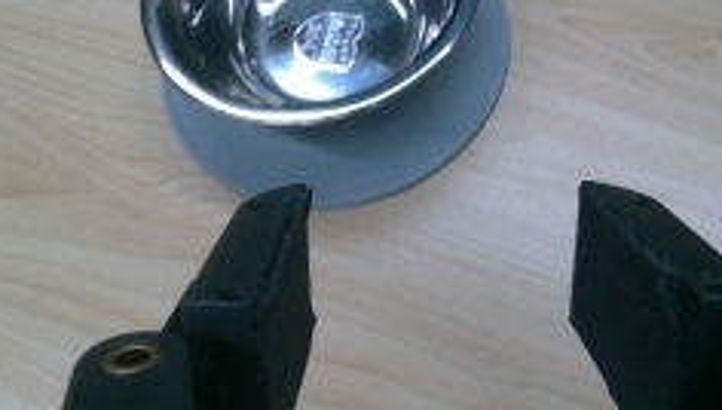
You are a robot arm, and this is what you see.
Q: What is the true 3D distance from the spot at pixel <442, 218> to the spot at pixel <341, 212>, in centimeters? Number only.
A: 4.2
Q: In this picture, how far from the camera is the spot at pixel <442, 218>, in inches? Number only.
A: 10.6
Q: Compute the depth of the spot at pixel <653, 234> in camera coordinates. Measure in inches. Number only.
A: 3.2
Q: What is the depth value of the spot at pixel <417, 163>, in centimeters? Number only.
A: 27.5
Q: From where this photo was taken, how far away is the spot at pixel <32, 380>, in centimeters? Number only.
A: 27.3
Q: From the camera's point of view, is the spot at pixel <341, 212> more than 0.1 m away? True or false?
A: True.
